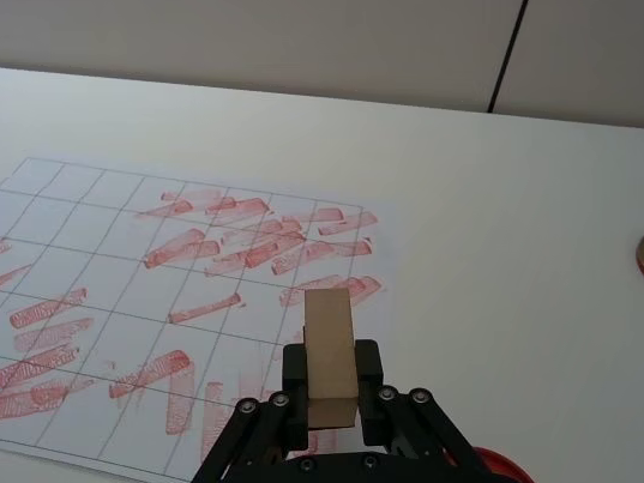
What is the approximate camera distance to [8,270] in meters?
0.29

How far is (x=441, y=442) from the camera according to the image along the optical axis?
0.14 meters

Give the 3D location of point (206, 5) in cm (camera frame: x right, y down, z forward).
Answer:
(-9.3, -19.1, 37.5)

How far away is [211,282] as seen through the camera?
0.29 meters

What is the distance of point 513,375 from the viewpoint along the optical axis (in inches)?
10.16

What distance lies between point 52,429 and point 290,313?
0.13m

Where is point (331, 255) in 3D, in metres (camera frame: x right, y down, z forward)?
(0.006, 0.009, 0.304)

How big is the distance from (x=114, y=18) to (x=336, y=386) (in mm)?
380

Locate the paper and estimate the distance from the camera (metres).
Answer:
(115, 271), 0.292 metres

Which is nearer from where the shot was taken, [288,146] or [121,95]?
[288,146]

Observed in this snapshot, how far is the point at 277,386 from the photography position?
0.815ft

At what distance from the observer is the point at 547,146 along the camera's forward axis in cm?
38.2

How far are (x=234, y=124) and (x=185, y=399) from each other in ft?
0.76

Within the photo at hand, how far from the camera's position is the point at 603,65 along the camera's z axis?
1.232 ft

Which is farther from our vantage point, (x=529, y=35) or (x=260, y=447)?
(x=529, y=35)

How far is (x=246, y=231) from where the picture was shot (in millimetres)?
314

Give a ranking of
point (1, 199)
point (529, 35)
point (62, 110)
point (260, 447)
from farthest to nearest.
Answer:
point (62, 110) > point (529, 35) > point (1, 199) > point (260, 447)

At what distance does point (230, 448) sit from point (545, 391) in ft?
0.64

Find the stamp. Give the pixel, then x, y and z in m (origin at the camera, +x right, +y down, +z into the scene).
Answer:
[330, 354], at (0.003, 0.038, 0.158)
